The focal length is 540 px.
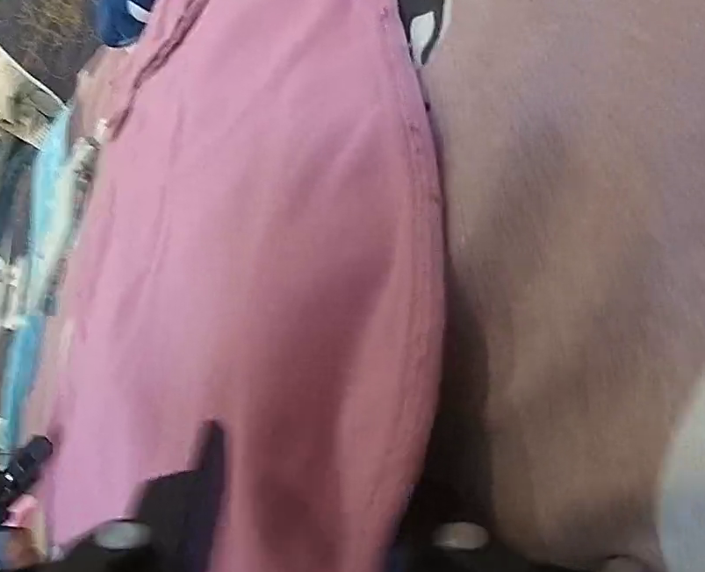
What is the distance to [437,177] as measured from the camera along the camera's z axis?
0.404 ft

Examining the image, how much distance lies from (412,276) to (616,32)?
68 millimetres

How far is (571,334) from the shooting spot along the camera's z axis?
8.8 centimetres

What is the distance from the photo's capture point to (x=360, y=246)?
0.436ft

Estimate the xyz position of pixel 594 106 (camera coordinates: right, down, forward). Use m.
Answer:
(0.047, -0.034, 0.092)

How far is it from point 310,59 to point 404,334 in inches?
4.59

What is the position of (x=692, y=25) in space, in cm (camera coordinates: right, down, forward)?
(6.3, -4.6, 7.5)

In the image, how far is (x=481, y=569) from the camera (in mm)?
72

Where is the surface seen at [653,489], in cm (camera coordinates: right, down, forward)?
(4.7, 3.1, 7.0)

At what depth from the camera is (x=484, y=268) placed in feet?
0.348

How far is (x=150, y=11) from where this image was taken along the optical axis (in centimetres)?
59.6

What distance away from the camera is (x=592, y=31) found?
0.094 metres

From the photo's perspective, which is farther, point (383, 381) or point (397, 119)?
point (397, 119)

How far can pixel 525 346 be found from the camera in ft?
0.312

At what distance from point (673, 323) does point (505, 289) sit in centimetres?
3.5

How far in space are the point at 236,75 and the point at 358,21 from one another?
10.1 cm

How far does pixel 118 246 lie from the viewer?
0.349 m

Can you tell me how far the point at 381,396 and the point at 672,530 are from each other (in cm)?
6.6

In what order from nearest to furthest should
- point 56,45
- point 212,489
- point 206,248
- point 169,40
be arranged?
point 212,489 → point 206,248 → point 169,40 → point 56,45

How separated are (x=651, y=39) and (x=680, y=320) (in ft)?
0.170

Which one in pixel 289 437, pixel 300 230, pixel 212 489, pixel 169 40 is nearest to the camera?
pixel 212 489

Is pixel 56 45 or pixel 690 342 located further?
pixel 56 45

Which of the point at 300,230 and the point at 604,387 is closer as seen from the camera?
the point at 604,387
